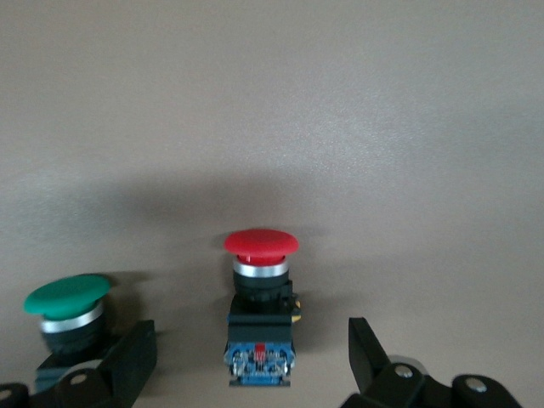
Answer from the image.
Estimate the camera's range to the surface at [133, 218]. 19.2 centimetres
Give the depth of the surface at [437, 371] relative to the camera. 20.4 centimetres
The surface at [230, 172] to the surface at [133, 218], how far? 6.3 centimetres
